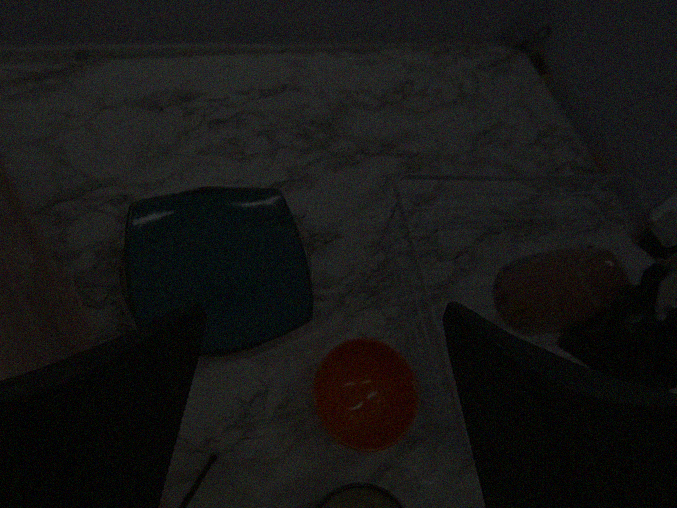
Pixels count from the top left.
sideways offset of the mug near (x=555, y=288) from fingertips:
19 centimetres right.
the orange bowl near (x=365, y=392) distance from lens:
45 centimetres.
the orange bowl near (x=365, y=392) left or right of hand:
Right.
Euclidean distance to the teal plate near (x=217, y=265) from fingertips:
33 centimetres.
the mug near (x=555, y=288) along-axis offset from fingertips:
13 centimetres.
